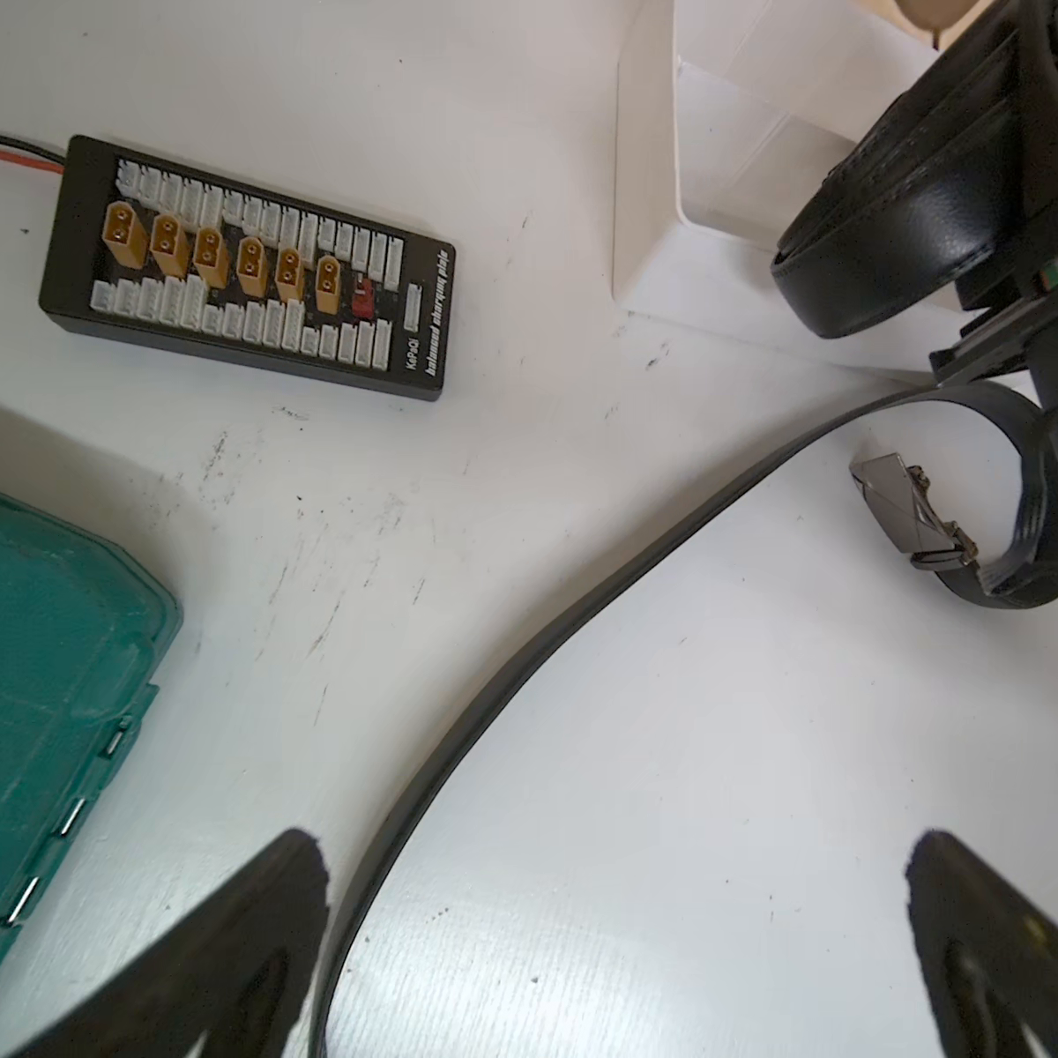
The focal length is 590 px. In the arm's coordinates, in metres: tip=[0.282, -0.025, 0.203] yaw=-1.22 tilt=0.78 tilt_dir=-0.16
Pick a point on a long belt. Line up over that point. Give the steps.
Long belt: pixel (476, 711)
Going straight down, the gripper lands at: (430, 724)
Gap right in the picture ≈ 0.017 m
Gap up in the picture ≈ 0.006 m
Picture right, in the arm's axes = (cos(yaw), sin(yaw)) = (cos(-1.22), sin(-1.22)) = (0.344, -0.939)
Picture up, in the arm's axes = (-sin(yaw), cos(yaw)) = (0.939, 0.344)
Move = gap right · picture right + gap up · picture up = 0.017 · (0.344, -0.939) + 0.006 · (0.939, 0.344) = (0.011, -0.014) m
Goal = tip + move = (0.282, -0.025) + (0.011, -0.014) = (0.293, -0.039) m
Distance to move = √(0.011² + (-0.014)²) = 0.018 m
Lined up before moving (within 0.02 m)? 0.018 < 0.02, so yes
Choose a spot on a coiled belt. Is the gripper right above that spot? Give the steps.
Coiled belt: pixel (897, 234)
Going straight down, the gripper lands at: (430, 724)
Gap right in the picture ≈ 0.124 m
Gap up in the picture ≈ 0.164 m
Picture right, in the arm's axes = (cos(yaw), sin(yaw)) = (cos(-1.22), sin(-1.22)) = (0.344, -0.939)
Picture up, in the arm's axes = (-sin(yaw), cos(yaw)) = (0.939, 0.344)
Move = gap right · picture right + gap up · picture up = 0.124 · (0.344, -0.939) + 0.164 · (0.939, 0.344) = (0.197, -0.060) m
Goal = tip + move = (0.282, -0.025) + (0.197, -0.060) = (0.479, -0.085) m
Distance to move = √(0.197² + (-0.060)²) = 0.206 m
Lined up (within 0.02 m)? 0.206 ≥ 0.02, so no
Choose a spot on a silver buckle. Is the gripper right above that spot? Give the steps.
Silver buckle: pixel (910, 512)
Going straight down, the gripper lands at: (430, 724)
Gap right in the picture ≈ 0.272 m
Gap up in the picture ≈ 0.108 m
Picture right, in the arm's axes = (cos(yaw), sin(yaw)) = (cos(-1.22), sin(-1.22)) = (0.344, -0.939)
Picture up, in the arm's axes = (-sin(yaw), cos(yaw)) = (0.939, 0.344)
Move = gap right · picture right + gap up · picture up = 0.272 · (0.344, -0.939) + 0.108 · (0.939, 0.344) = (0.195, -0.218) m
Goal = tip + move = (0.282, -0.025) + (0.195, -0.218) = (0.477, -0.243) m
Distance to move = √(0.195² + (-0.218)²) = 0.292 m
Lined up (within 0.02 m)? 0.292 ≥ 0.02, so no
